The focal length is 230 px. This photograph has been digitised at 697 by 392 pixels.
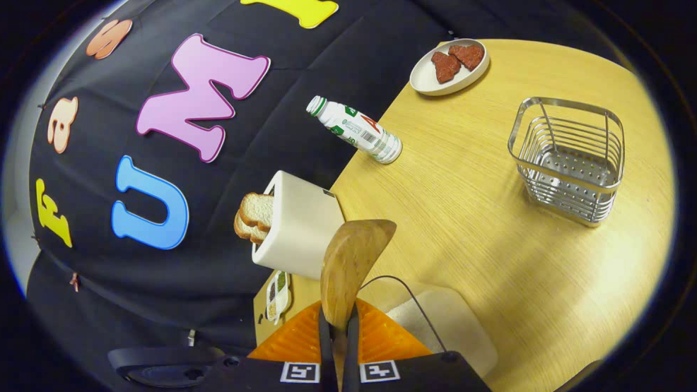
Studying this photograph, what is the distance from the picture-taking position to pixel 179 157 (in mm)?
518

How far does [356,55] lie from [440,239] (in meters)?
0.613

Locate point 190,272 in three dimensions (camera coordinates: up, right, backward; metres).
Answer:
(-0.296, -0.537, -0.594)

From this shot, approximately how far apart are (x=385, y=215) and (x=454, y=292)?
20.3 centimetres

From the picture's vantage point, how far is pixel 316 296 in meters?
0.444

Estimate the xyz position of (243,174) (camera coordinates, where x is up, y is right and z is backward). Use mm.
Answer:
(75, -306, -611)

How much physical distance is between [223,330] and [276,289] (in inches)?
18.04

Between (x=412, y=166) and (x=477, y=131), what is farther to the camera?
(x=412, y=166)

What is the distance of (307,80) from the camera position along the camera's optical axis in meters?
0.551

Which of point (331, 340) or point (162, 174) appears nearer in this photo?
point (331, 340)

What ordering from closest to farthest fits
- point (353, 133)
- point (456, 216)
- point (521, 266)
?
point (521, 266)
point (456, 216)
point (353, 133)

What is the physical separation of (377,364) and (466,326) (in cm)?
17.5

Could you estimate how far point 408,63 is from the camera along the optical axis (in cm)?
60.5

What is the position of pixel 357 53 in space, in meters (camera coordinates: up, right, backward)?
(0.483, 0.032, -0.550)

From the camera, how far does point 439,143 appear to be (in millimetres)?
348

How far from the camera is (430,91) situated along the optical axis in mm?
369

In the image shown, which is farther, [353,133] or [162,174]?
[162,174]

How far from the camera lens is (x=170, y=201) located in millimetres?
534

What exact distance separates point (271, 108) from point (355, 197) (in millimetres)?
366

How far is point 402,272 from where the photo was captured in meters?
0.299

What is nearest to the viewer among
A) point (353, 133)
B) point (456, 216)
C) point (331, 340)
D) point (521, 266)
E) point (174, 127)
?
point (331, 340)

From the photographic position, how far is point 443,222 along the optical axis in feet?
0.925

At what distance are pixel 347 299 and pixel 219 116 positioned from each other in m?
0.630
